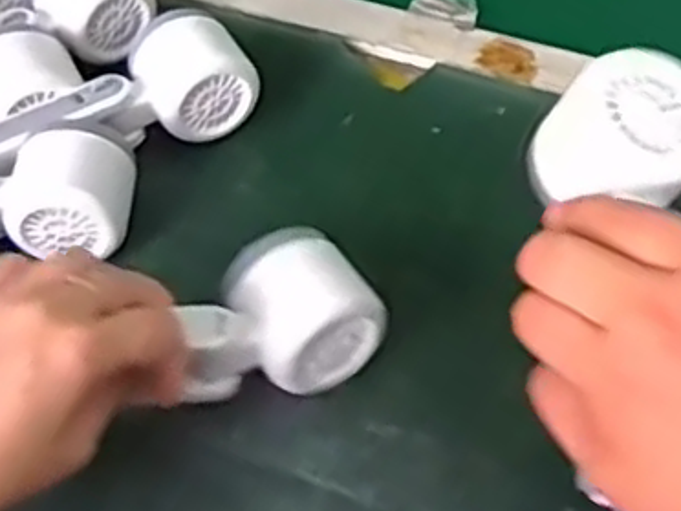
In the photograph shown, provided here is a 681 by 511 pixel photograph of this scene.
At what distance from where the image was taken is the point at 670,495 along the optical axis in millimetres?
308

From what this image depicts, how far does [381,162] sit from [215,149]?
94 millimetres

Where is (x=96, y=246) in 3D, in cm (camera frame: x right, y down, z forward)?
(-12.1, -0.5, 53.7)

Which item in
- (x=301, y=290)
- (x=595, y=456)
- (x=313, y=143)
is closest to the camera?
(x=595, y=456)

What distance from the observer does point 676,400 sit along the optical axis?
1.024 feet

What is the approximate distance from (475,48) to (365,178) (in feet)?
0.397

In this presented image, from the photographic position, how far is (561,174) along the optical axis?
402 millimetres

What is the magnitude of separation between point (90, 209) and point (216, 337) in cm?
11.3

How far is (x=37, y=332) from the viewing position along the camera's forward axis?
382mm

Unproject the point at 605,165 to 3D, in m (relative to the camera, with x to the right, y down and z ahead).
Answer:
(0.100, -0.034, 0.394)

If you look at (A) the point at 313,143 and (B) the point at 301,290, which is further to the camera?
(A) the point at 313,143

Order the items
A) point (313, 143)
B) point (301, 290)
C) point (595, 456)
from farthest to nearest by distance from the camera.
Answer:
1. point (313, 143)
2. point (301, 290)
3. point (595, 456)

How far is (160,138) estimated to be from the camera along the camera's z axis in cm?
59.6

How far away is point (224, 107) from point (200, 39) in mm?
39

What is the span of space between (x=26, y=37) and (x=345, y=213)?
197 millimetres

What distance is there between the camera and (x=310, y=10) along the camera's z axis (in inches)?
27.53

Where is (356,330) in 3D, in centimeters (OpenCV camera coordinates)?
(0.8, 3.3, 47.7)

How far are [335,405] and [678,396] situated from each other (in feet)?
0.676

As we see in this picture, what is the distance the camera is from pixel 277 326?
0.461m

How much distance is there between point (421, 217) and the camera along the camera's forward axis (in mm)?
557

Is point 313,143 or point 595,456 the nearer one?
point 595,456

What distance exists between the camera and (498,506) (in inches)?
17.97
